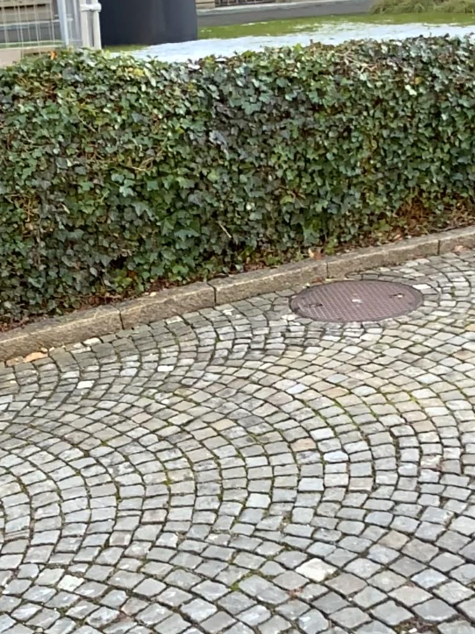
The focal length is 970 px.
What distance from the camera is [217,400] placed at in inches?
172

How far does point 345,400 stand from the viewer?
167 inches

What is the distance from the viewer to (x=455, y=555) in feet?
9.97

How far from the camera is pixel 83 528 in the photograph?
3.41 meters

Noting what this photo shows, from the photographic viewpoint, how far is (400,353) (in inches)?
185

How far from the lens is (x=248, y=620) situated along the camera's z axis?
2.82 meters

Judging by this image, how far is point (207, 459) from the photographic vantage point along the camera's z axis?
12.5ft

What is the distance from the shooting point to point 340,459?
373 cm

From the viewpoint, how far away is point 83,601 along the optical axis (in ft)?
9.77
